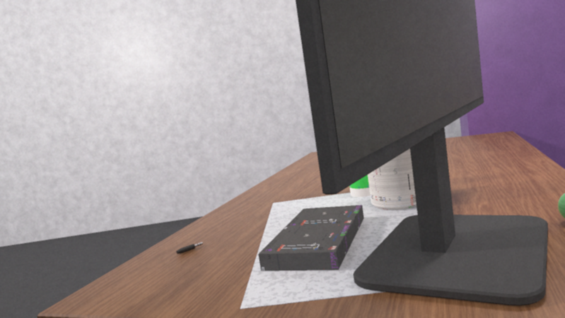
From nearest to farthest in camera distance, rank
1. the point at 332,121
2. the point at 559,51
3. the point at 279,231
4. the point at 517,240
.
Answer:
the point at 332,121 → the point at 517,240 → the point at 279,231 → the point at 559,51

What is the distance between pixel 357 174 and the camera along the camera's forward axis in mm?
250

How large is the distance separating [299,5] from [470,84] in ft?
1.486

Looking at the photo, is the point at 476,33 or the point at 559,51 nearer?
the point at 476,33

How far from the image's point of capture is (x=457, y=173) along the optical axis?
863 millimetres

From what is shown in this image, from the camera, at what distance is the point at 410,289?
1.312ft

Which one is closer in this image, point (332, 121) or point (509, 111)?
point (332, 121)

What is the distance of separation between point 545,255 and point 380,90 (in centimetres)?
26.7

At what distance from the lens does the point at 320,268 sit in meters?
0.489

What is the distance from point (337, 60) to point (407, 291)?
255mm

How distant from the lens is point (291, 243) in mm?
527

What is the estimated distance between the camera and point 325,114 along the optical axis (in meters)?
0.220

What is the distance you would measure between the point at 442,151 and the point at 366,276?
0.518 ft

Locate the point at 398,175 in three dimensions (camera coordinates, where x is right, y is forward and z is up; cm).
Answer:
(17.5, 66.2, -2.5)

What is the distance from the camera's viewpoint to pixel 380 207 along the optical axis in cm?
68.9

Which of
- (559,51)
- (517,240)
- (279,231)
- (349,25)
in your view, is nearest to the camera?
(349,25)

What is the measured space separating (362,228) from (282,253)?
159mm

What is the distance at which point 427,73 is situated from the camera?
397 millimetres

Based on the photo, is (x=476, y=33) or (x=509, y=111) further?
(x=509, y=111)

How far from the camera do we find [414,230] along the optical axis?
1.782ft

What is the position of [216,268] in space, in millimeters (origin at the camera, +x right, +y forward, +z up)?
(-82, 547, -137)

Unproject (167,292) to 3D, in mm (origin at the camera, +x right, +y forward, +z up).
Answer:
(-130, 495, -151)

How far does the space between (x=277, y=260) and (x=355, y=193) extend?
0.331 metres
